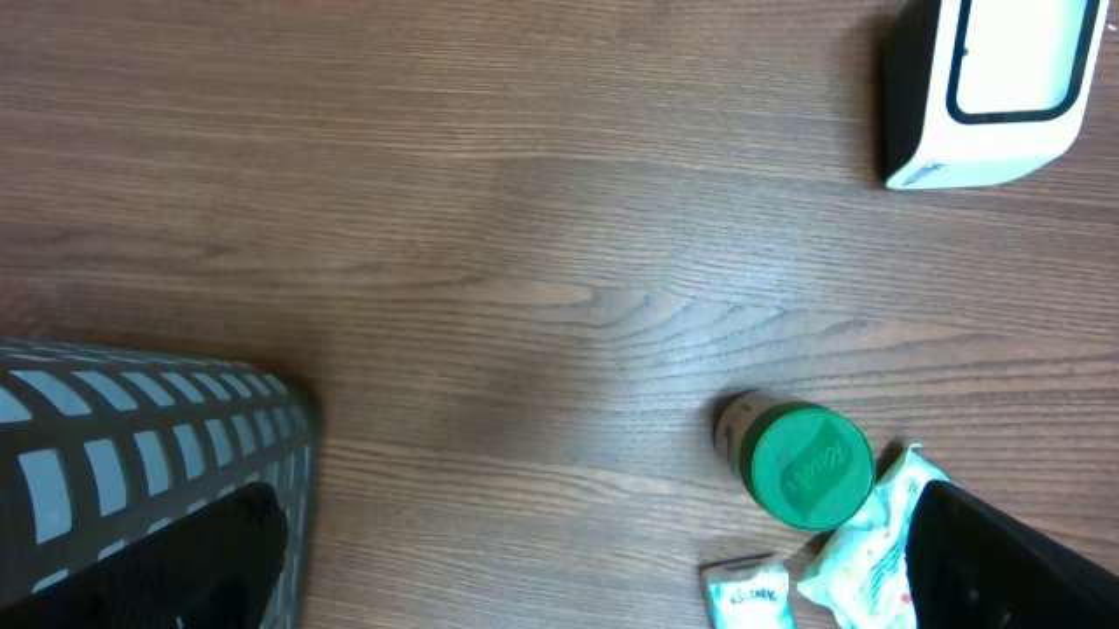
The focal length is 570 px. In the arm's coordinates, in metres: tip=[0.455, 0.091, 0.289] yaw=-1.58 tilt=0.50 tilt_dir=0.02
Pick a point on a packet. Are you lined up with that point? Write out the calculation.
Packet: at (743, 582)
Spot straight below the gripper: (565, 384)
Error right in the picture ≈ 0.113 m
Error up in the picture ≈ -0.120 m
Picture right, in the arm's axes = (cos(yaw), sin(yaw)) = (cos(-1.58), sin(-1.58)) = (-0.009, -1.000)
Picture up, in the arm's axes = (-sin(yaw), cos(yaw)) = (1.000, -0.009)
Move = error right × picture right + error up × picture up = 0.113 × (-0.009, -1.000) + (-0.120) × (1.000, -0.009) = (-0.121, -0.112) m
New position = tip + move = (0.455, 0.091) + (-0.121, -0.112) = (0.334, -0.021) m
Length of the move = √((-0.121)² + (-0.112)²) = 0.165 m
Lined up (within 0.02 m)? 0.165 ≥ 0.02, so no
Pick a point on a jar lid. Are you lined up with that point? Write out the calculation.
Jar lid: at (810, 463)
Spot straight below the gripper: (565, 384)
Error right in the picture ≈ 0.129 m
Error up in the picture ≈ -0.034 m
Picture right, in the arm's axes = (cos(yaw), sin(yaw)) = (cos(-1.58), sin(-1.58)) = (-0.009, -1.000)
Picture up, in the arm's axes = (-sin(yaw), cos(yaw)) = (1.000, -0.009)
Move = error right × picture right + error up × picture up = 0.129 × (-0.009, -1.000) + (-0.034) × (1.000, -0.009) = (-0.035, -0.129) m
New position = tip + move = (0.455, 0.091) + (-0.035, -0.129) = (0.420, -0.038) m
Length of the move = √((-0.035)² + (-0.129)²) = 0.134 m
Lined up (within 0.02 m)? 0.134 ≥ 0.02, so no
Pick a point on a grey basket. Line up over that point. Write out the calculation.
Grey basket: at (142, 430)
Spot straight below the gripper: (565, 384)
Error right in the picture ≈ -0.150 m
Error up in the picture ≈ -0.004 m
Picture right, in the arm's axes = (cos(yaw), sin(yaw)) = (cos(-1.58), sin(-1.58)) = (-0.009, -1.000)
Picture up, in the arm's axes = (-sin(yaw), cos(yaw)) = (1.000, -0.009)
Move = error right × picture right + error up × picture up = -0.150 × (-0.009, -1.000) + (-0.004) × (1.000, -0.009) = (-0.003, 0.150) m
New position = tip + move = (0.455, 0.091) + (-0.003, 0.150) = (0.452, 0.241) m
Length of the move = √((-0.003)² + 0.150²) = 0.150 m
Already lined up (within 0.02 m)? 0.150 ≥ 0.02, so no
